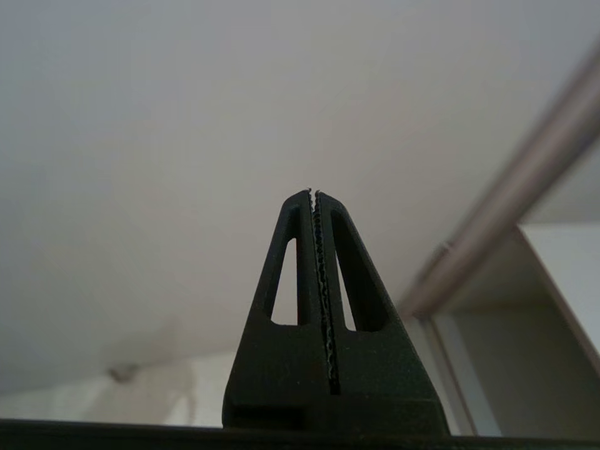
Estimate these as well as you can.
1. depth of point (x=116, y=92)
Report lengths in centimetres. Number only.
37.0
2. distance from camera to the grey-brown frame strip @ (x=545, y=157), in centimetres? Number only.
57.8
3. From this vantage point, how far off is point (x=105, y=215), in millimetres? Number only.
497
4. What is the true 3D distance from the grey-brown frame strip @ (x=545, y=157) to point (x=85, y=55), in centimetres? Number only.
58.2
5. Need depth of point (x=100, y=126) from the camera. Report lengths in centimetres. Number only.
39.4
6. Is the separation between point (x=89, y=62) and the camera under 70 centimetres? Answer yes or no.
Yes.
